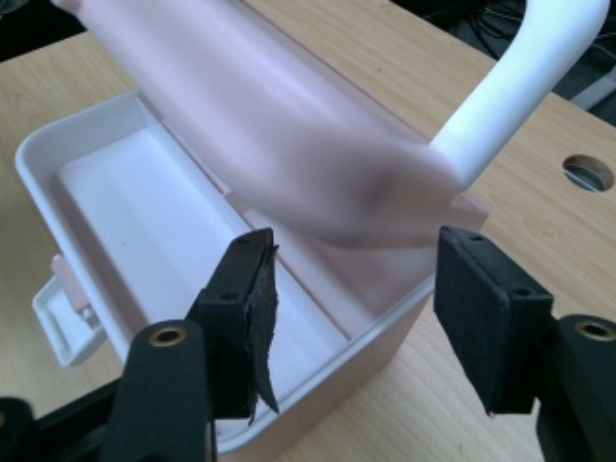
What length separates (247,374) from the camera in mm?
73

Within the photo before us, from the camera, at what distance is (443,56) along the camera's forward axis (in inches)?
20.27

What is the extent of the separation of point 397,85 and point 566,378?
18.43 inches

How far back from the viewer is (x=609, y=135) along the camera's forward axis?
43.6 cm

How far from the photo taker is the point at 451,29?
1.651 metres

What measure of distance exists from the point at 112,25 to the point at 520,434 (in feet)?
1.047

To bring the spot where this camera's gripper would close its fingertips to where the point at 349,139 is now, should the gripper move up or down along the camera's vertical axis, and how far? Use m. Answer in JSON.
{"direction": "up", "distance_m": 0.026}

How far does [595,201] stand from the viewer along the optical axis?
0.386 meters

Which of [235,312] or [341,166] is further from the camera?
[341,166]

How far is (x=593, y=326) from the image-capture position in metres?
0.065

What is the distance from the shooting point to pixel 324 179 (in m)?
0.094

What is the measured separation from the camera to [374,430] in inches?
10.97

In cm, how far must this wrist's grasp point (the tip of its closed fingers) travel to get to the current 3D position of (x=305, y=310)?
11.1

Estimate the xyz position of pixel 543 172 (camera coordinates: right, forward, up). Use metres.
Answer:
(0.235, 0.407, 0.059)

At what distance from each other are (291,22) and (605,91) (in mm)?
1376

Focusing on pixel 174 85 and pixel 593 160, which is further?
pixel 593 160

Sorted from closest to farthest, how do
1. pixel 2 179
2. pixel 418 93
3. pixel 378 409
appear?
1. pixel 378 409
2. pixel 2 179
3. pixel 418 93

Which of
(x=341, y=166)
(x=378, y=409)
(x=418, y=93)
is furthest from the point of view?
(x=418, y=93)

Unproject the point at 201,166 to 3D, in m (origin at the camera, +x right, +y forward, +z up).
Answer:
(-0.067, 0.267, 0.041)

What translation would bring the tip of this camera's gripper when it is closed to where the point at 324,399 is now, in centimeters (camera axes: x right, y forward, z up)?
(-0.4, 11.7, -8.6)

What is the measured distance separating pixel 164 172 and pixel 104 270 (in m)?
0.071

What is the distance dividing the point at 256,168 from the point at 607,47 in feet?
6.564

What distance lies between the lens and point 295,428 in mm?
238

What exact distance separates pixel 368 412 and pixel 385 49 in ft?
1.414

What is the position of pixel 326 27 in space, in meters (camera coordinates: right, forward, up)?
(0.025, 0.549, 0.268)

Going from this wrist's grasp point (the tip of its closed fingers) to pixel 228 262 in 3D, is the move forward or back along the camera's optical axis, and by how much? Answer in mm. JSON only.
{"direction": "back", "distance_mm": 24}

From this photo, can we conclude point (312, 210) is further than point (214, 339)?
Yes
